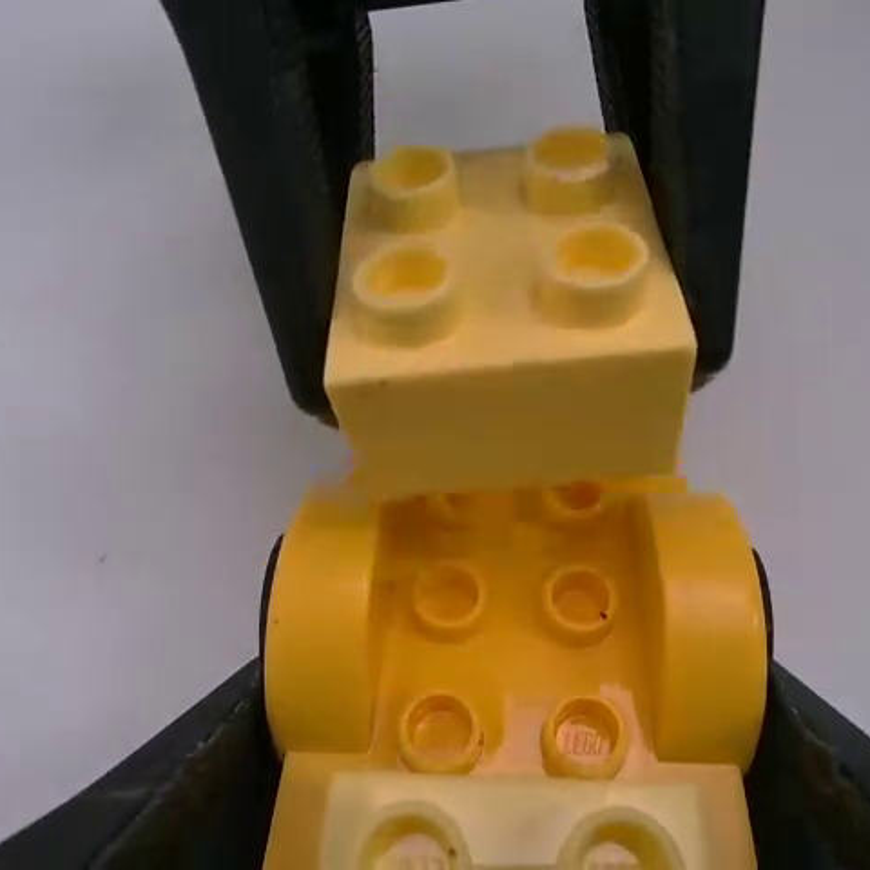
fingertip distance (the paler yellow block at (x=510, y=348)) (centimetres): 5.3
